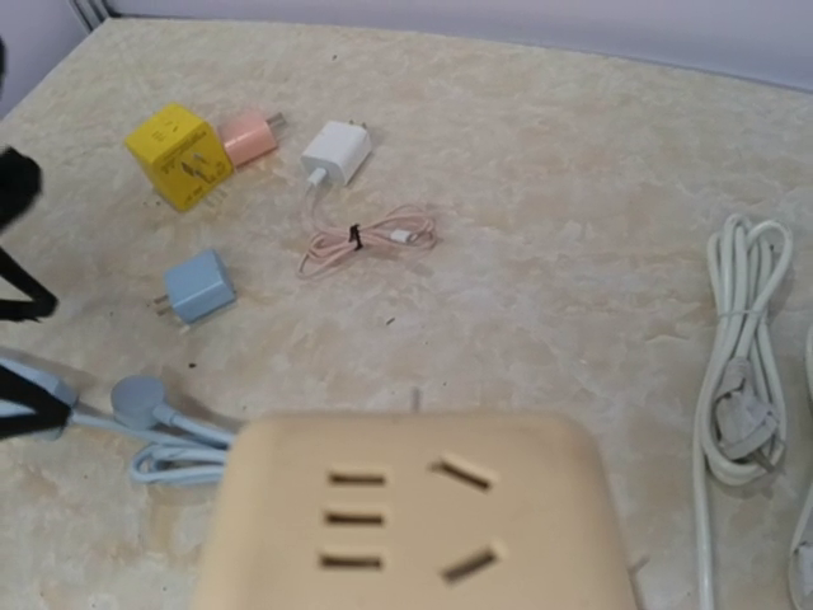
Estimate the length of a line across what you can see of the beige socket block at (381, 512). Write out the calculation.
Physical span ≈ 5.2 cm
Opposite edges: (215, 512), (612, 512)
Span in pixels = 612 - 215 = 397 px
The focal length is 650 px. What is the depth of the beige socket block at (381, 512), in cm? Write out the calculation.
Depth = focal length * physical span / span in pixels = 650 * 5.2 / 397 = 8.5 cm
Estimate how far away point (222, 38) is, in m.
0.698
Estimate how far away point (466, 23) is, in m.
0.609
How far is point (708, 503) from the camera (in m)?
0.318
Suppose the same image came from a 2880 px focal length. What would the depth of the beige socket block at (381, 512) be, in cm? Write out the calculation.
Depth = focal length * physical span / span in pixels = 2880 * 5.2 / 397 = 37.7 cm
